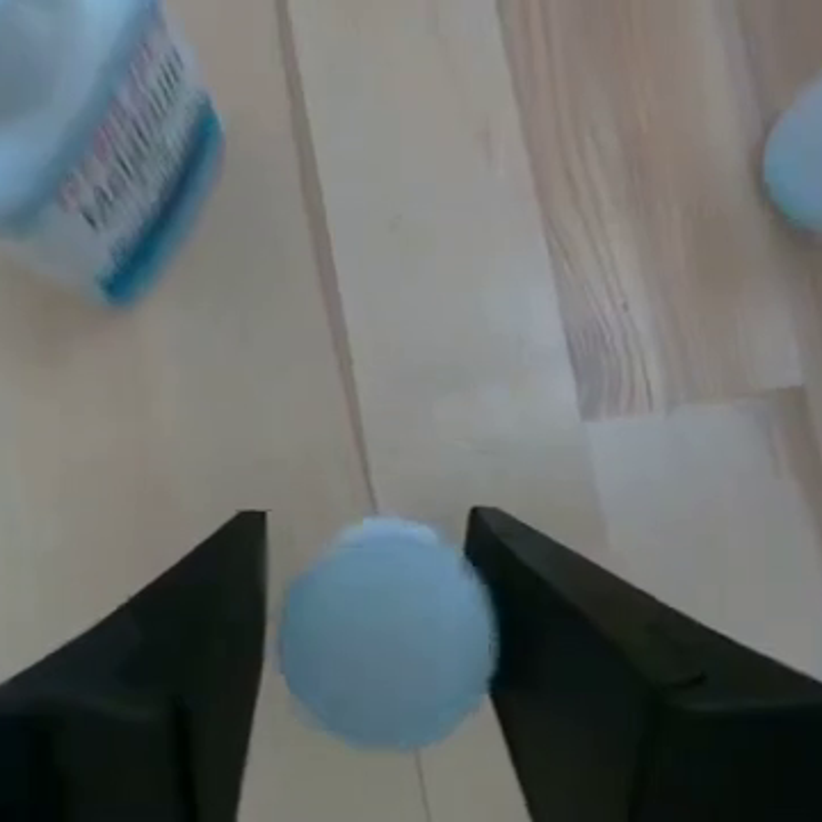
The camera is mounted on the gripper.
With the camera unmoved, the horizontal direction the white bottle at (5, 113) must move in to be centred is right.
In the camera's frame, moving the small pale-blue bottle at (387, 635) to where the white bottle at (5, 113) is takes 5 centimeters to the left, 7 centimeters up and 1 centimeter forward.
